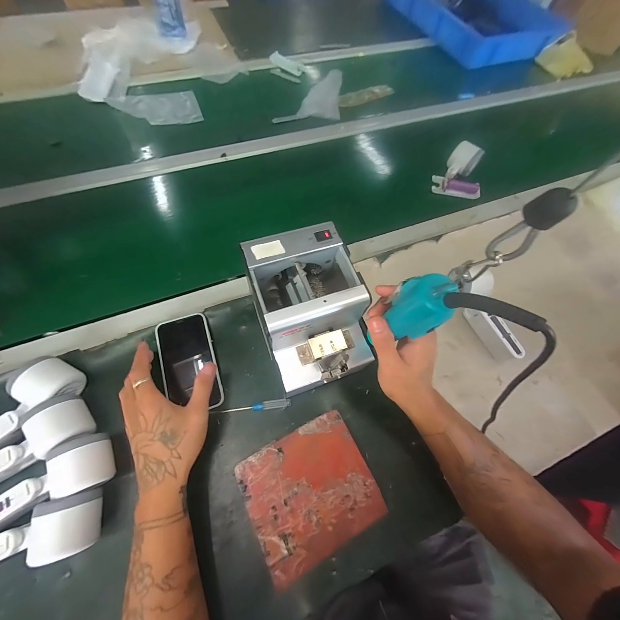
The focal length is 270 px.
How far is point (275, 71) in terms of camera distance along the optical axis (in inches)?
30.14

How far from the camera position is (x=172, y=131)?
0.64 metres

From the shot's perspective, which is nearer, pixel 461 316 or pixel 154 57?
pixel 461 316

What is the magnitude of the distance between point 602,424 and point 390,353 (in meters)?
0.40

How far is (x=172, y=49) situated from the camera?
2.509 feet

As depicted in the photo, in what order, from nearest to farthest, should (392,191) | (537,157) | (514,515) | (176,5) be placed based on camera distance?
(514,515) < (392,191) < (176,5) < (537,157)

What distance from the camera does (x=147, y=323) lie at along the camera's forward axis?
418 mm

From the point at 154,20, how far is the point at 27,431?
1.11 meters

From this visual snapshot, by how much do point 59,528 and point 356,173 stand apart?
67.9 centimetres

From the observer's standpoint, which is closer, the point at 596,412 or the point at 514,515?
the point at 514,515

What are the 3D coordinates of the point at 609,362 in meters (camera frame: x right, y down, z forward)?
(0.507, 0.088, 0.449)

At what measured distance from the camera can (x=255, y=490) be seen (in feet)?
1.01

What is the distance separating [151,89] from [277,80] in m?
0.33

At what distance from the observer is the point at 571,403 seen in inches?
16.45

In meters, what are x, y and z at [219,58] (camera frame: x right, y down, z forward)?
(-0.266, -0.739, 0.780)

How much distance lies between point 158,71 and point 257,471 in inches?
39.58

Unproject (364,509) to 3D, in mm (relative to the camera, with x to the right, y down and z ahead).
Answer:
(64, 234, 310)

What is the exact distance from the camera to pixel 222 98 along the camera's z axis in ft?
2.29

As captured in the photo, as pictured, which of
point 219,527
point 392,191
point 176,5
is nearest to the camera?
point 219,527

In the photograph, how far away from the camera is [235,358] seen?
40.7 centimetres

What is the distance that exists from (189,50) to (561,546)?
1.29 meters

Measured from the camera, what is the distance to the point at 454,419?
322 mm

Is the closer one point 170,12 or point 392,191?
point 392,191
